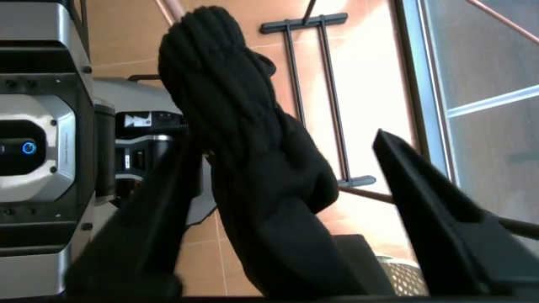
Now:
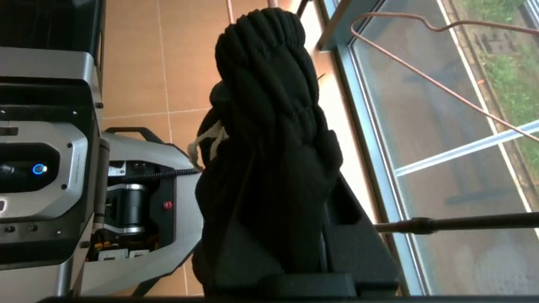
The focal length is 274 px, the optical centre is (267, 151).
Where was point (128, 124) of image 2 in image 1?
[154, 69]
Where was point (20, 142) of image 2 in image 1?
[5, 119]
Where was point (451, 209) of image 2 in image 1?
[513, 172]
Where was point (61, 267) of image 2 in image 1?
[59, 255]
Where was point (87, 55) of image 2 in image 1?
[59, 7]
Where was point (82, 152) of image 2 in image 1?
[69, 129]
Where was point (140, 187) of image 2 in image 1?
[167, 138]
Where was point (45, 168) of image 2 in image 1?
[34, 147]
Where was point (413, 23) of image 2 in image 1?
out of view
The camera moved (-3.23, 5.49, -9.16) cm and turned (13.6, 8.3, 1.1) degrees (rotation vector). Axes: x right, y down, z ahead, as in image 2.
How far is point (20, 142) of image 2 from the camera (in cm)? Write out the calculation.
Same point in image 1: (5, 119)
Lens distortion: small
With the camera's turn undone = (5, 119) rotated by (-13.6, -8.3, -1.1) degrees = (-85, 191)
Parallax in x = -85 - 20 = -105 px
Pixels from centre = -85 - 267 = -352 px
Depth = (focal length * move right - pixels from centre * move ahead) / parallax = (274 * (-3.23) - (-352) * (-9.16)) / (-105) = (-885.02 - 3224.32) / (-105) = -4109.34 / (-105) = 39.1 cm
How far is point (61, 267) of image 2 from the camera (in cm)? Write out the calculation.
Same point in image 1: (59, 255)
Lens distortion: small
With the camera's turn undone = (59, 255) rotated by (-13.6, -8.3, -1.1) degrees = (-48, 369)
Parallax in x = -48 - 61 = -109 px
Pixels from centre = -48 - 267 = -315 px
Depth = (focal length * move right - pixels from centre * move ahead) / parallax = (274 * (-3.23) - (-315) * (-9.16)) / (-109) = (-885.02 - 2885.4) / (-109) = -3770.42 / (-109) = 34.6 cm
